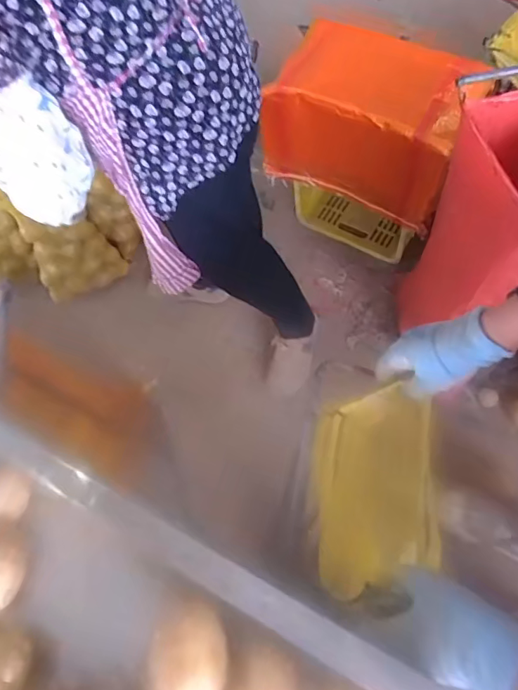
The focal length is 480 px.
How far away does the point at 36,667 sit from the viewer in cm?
45.5

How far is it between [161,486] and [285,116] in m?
0.92

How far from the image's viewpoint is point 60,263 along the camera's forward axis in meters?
1.38

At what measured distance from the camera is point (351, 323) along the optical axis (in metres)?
1.32

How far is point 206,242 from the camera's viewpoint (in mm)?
890

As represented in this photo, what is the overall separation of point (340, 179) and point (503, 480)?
0.80 meters

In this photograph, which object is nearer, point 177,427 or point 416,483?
point 416,483

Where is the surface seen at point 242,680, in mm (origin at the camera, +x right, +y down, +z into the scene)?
(-10, 240, 406)

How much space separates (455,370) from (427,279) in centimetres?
66.8

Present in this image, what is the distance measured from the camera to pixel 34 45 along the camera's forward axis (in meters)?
0.53

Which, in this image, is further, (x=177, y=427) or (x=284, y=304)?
(x=177, y=427)

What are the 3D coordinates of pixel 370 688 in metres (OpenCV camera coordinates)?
(0.083, 0.239, 0.389)

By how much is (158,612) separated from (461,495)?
2.770 ft

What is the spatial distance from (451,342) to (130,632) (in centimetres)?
38.2

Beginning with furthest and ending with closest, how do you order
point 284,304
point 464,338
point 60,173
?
1. point 284,304
2. point 60,173
3. point 464,338

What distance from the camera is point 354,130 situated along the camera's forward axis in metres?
1.01

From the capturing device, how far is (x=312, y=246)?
1.42 m

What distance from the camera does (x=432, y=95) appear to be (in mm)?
968

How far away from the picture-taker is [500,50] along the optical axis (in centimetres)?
97.4

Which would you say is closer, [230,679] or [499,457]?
[230,679]

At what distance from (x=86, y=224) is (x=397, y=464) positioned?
1.16m

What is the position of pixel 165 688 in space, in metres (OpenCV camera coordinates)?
(-0.065, 0.241, 0.404)

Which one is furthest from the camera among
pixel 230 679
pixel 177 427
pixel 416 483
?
pixel 177 427
